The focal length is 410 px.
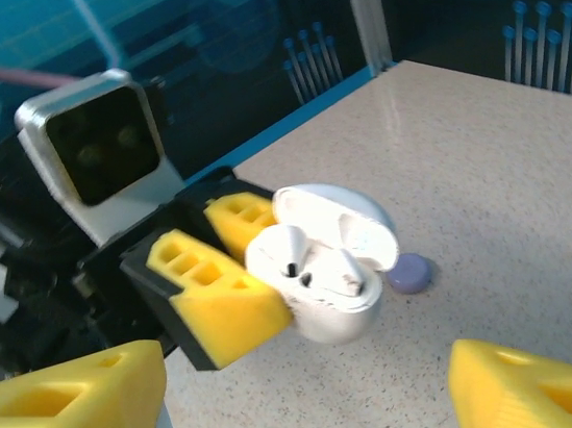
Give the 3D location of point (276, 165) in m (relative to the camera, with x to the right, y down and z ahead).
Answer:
(-0.016, -0.089, 0.741)

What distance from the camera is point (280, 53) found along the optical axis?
0.824m

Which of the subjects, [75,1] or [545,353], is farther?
[75,1]

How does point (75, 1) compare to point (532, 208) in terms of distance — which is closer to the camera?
point (532, 208)

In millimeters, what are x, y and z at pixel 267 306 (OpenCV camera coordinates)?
(-6, 31, 135)

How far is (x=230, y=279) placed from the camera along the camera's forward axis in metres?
0.141

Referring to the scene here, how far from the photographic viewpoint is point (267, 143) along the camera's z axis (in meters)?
0.834

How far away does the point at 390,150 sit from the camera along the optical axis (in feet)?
2.139

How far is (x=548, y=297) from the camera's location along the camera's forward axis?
1.276 ft

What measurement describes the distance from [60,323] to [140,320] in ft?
0.483

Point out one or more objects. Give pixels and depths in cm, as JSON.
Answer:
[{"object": "open charging case", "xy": [327, 294], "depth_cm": 12.5}]

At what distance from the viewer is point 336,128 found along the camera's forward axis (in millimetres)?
761

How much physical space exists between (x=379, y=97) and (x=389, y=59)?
0.601 ft

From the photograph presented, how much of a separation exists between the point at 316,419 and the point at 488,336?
18.2 centimetres

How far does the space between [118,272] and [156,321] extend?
29 millimetres

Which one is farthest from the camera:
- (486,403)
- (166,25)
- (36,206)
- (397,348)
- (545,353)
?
(166,25)

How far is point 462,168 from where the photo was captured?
565mm

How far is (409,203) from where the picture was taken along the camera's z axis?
0.550m
